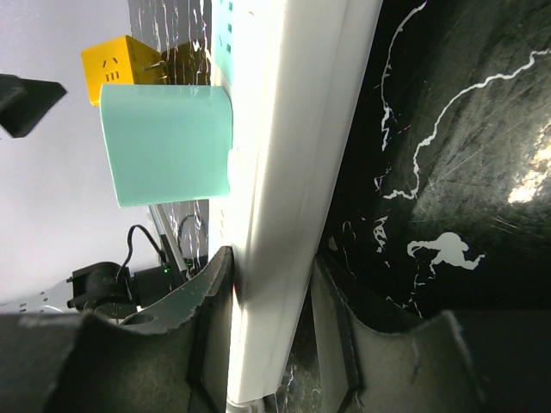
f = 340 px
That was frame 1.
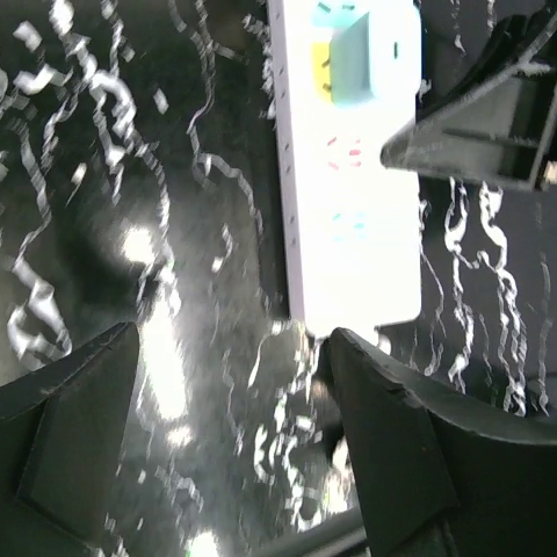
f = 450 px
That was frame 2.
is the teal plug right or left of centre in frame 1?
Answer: left
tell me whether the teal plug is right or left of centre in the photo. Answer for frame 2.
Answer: right
